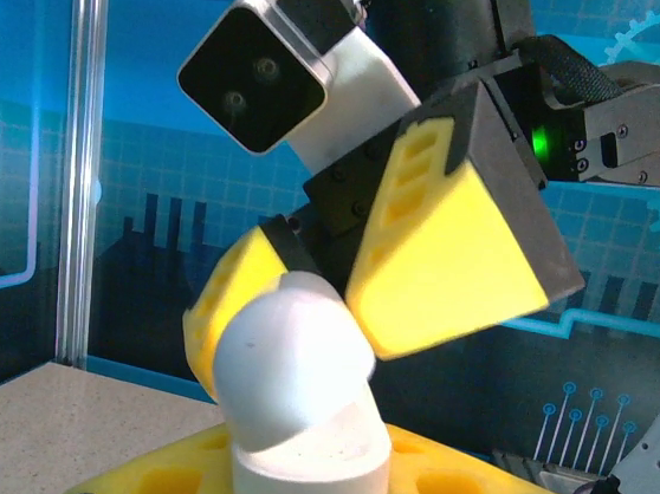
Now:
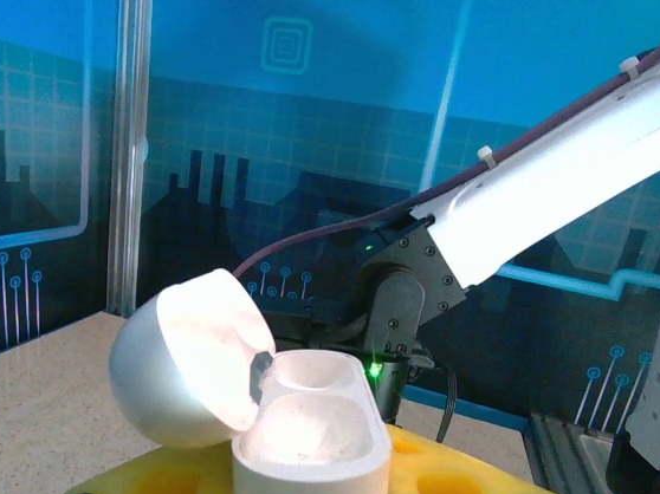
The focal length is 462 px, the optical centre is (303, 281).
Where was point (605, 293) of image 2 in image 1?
[555, 332]
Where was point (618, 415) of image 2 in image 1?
[573, 449]
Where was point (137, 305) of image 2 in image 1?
[90, 352]
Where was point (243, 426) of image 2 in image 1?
moved
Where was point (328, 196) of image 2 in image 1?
hidden
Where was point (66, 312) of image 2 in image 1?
[11, 365]
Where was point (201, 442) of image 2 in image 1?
on the gripper
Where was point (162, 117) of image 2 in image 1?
[116, 160]
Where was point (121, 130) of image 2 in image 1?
[72, 173]
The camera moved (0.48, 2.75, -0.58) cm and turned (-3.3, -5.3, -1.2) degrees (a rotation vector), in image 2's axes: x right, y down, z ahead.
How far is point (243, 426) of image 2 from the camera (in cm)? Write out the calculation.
In image 1: it moved, so can't triangulate
Depth by eye ~ 6.7 cm
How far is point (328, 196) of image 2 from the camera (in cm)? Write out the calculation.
In image 1: hidden, so can't triangulate
Depth by eye ~ 71.1 cm
